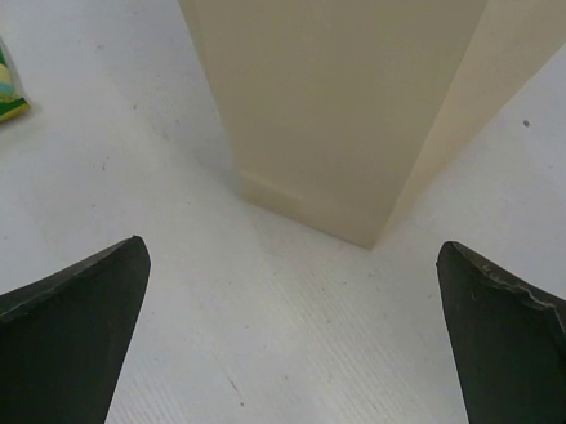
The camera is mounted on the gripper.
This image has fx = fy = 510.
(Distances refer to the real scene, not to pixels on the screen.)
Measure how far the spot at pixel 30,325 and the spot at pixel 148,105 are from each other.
355 millimeters
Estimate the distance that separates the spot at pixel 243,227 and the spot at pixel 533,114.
274 millimeters
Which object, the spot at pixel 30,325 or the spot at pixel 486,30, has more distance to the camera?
the spot at pixel 486,30
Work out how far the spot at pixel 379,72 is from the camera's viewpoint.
208 millimeters
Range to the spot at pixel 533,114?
432 millimeters
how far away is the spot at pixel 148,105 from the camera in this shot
424 millimeters
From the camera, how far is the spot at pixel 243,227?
394 millimeters
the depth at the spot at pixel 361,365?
365 millimeters
